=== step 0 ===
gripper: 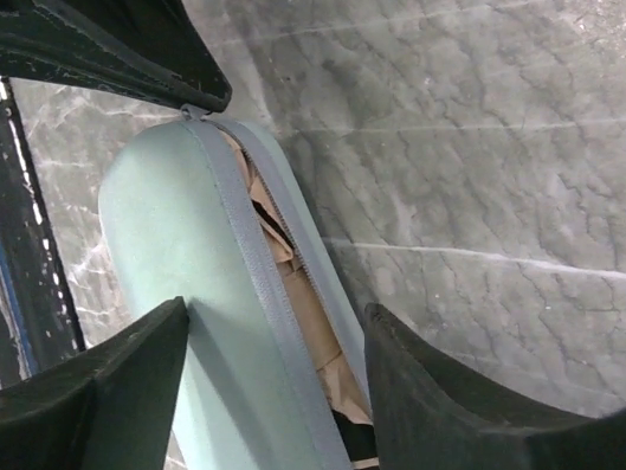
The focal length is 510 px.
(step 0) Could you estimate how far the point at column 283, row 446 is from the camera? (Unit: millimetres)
approx. 139 mm
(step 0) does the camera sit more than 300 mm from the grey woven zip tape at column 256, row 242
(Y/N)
N
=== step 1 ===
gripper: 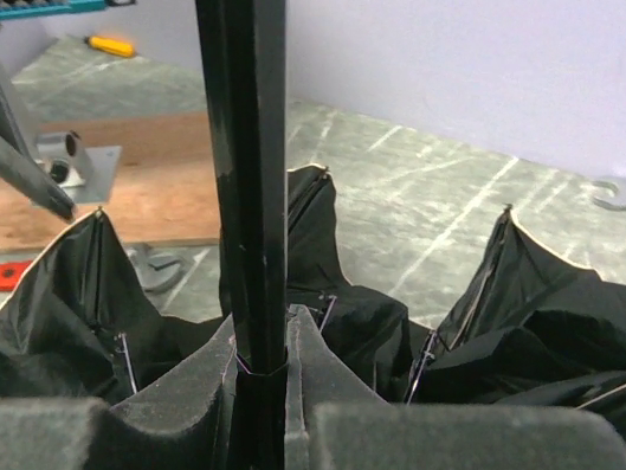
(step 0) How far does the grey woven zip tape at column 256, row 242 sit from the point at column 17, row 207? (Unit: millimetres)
approx. 251 mm
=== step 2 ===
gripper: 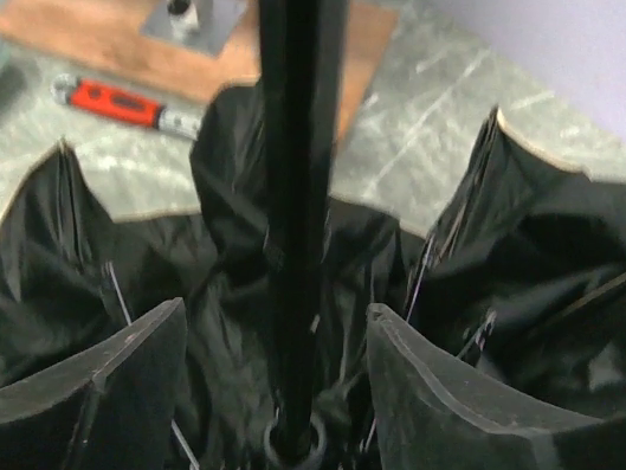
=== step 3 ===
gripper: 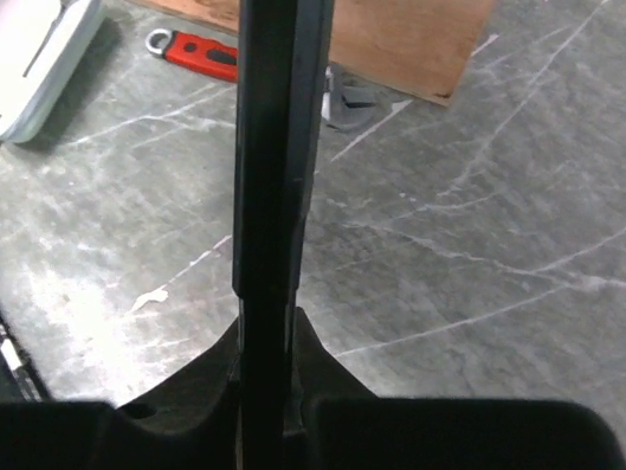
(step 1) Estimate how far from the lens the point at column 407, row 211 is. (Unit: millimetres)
approx. 597 mm
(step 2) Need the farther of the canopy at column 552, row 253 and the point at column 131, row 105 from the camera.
the point at column 131, row 105
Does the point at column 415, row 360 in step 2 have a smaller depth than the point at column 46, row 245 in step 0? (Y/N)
Y
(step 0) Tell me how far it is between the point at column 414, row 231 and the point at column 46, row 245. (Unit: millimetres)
approx. 242 mm
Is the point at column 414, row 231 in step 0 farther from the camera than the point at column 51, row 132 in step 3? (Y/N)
N
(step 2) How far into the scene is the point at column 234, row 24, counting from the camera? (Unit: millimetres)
approx. 604 mm
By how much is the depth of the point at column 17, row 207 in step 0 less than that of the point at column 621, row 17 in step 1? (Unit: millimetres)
149 mm
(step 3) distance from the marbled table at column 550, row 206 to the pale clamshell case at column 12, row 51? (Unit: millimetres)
approx. 570 mm
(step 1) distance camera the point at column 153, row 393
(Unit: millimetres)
approx. 81 mm
